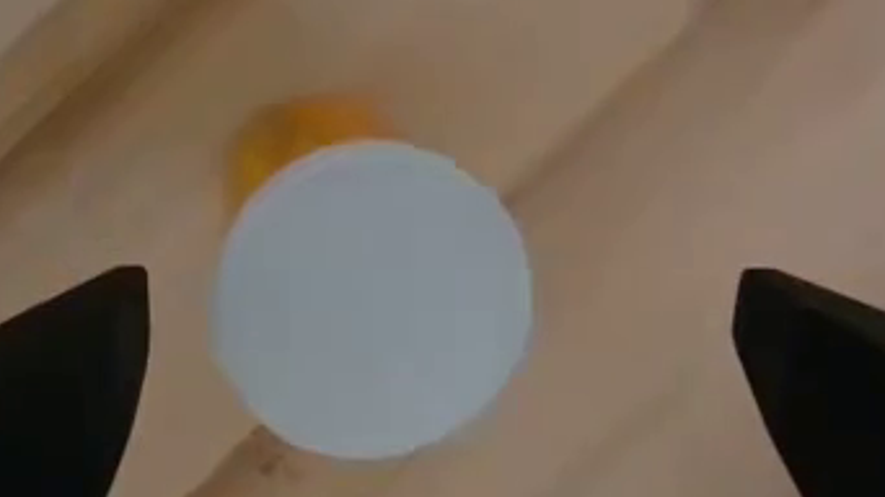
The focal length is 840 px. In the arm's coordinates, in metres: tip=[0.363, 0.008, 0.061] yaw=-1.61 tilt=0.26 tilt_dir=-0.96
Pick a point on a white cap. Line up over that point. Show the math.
White cap: at (376, 288)
Spot straight below the gripper: (445, 298)
Gap right in the picture: about -0.009 m
Gap up in the picture: about 0.002 m
Picture right, in the arm's axes = (cos(yaw), sin(yaw)) = (cos(-1.61), sin(-1.61)) = (-0.039, -0.999)
Picture up, in the arm's axes = (-sin(yaw), cos(yaw)) = (0.999, -0.039)
Move = gap right * picture right + gap up * picture up = -0.009 * (-0.039, -0.999) + 0.002 * (0.999, -0.039) = (0.002, 0.009) m
New position = tip + move = (0.363, 0.008) + (0.002, 0.009) = (0.365, 0.017) m
Distance to move = sqrt(0.002^2 + 0.009^2) = 0.009 m
Lined up to begin with (within 0.02 m)? 0.009 < 0.02, so yes
